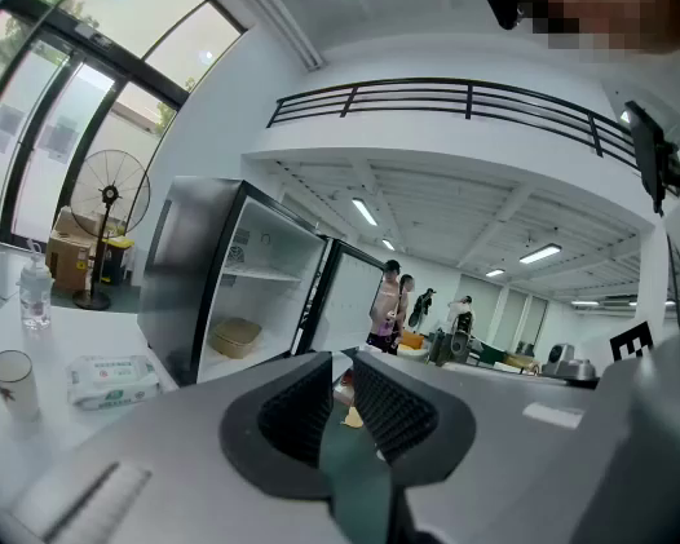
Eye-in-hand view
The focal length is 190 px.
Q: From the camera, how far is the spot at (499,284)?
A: Approx. 507 centimeters
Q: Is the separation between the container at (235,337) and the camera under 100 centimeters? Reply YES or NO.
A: YES
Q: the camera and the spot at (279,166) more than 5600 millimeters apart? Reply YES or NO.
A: NO
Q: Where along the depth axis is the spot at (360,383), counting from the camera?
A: Approx. 10 centimeters
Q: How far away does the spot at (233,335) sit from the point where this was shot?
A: Approx. 50 centimeters
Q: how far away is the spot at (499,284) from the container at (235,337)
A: Approx. 697 centimeters
